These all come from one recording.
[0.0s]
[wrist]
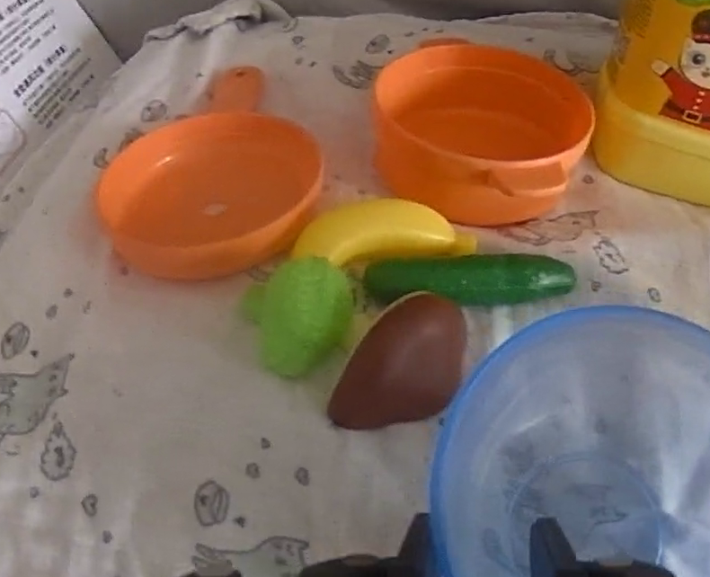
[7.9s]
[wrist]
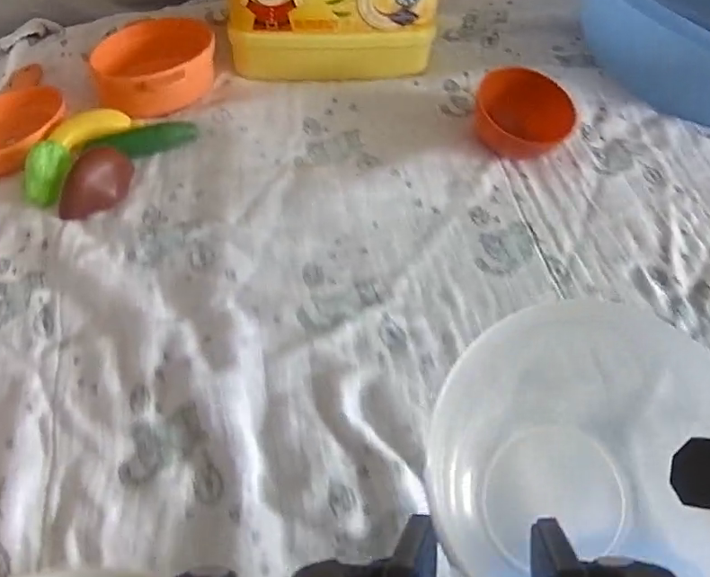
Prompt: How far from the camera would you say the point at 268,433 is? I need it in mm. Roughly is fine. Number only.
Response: 284

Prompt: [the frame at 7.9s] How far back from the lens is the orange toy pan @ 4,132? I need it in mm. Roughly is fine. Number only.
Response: 434

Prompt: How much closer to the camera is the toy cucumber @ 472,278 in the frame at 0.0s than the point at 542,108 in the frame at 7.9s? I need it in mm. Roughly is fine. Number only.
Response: 187

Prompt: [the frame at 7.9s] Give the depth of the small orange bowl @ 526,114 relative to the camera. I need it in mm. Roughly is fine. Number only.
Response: 424

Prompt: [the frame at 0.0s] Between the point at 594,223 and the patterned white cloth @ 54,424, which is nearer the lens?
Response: patterned white cloth @ 54,424

